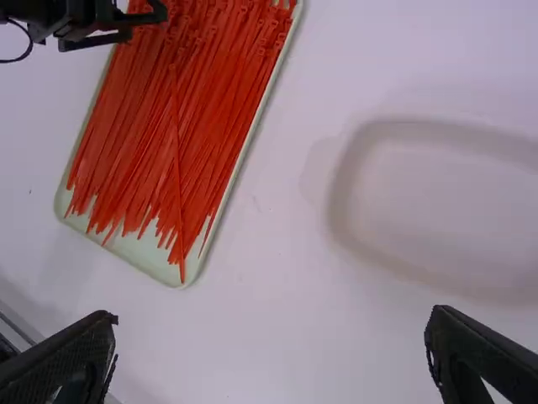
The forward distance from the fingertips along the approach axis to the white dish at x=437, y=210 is 7.6 inches.
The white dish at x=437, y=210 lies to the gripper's right.
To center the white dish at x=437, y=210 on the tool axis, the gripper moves 5.8 inches to the right and 2.3 inches down.
